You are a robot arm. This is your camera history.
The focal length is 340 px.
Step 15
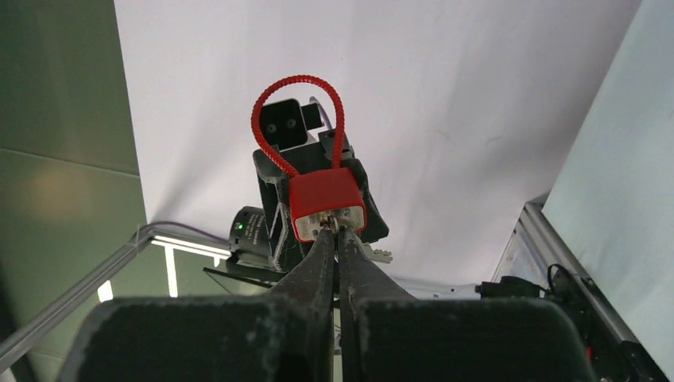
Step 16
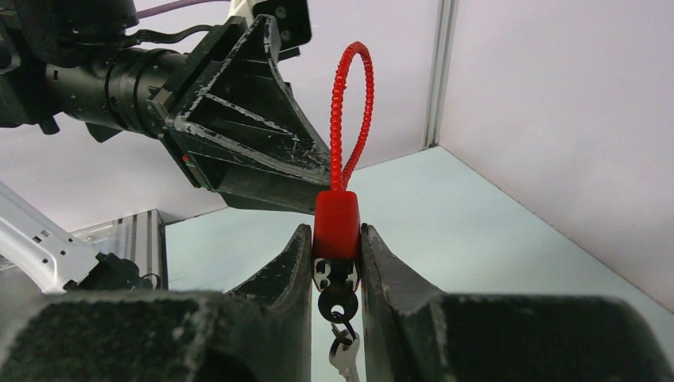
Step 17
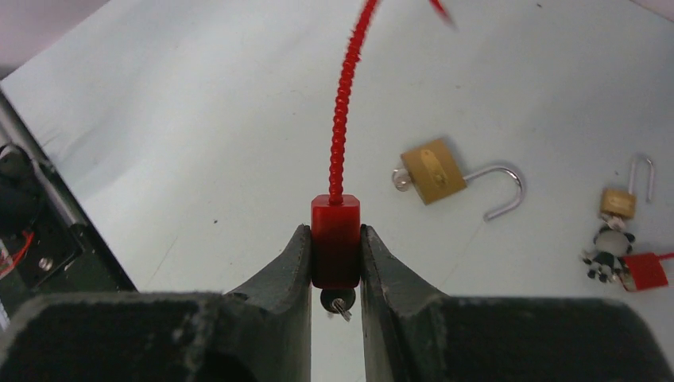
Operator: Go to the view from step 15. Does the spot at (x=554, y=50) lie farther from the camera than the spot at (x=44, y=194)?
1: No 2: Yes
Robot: 1
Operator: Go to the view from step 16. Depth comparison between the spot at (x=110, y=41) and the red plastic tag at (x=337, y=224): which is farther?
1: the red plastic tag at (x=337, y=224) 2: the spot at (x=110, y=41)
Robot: 2
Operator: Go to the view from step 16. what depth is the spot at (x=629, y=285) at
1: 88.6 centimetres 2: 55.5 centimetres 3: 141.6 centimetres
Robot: 2
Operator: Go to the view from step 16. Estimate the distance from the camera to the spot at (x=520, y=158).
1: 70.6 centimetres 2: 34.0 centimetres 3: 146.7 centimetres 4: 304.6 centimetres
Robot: 1
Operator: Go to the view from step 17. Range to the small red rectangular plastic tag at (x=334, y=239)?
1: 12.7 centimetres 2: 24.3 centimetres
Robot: 1
